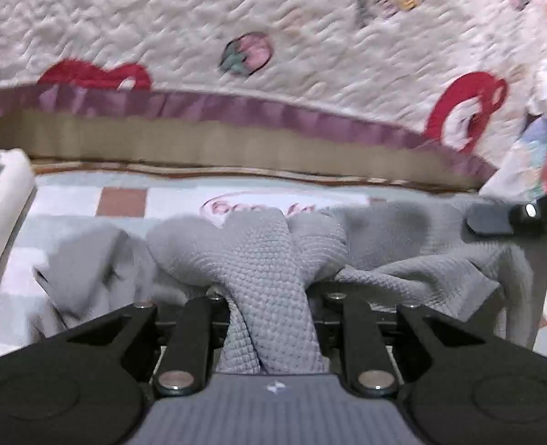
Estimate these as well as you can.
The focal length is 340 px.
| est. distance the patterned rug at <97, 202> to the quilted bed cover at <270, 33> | 333 mm |
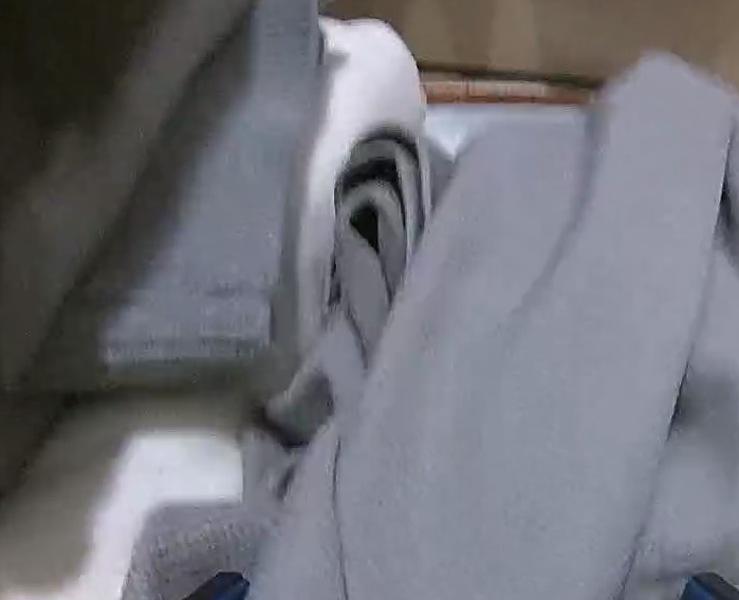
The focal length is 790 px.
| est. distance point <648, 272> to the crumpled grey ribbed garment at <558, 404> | 54 mm |
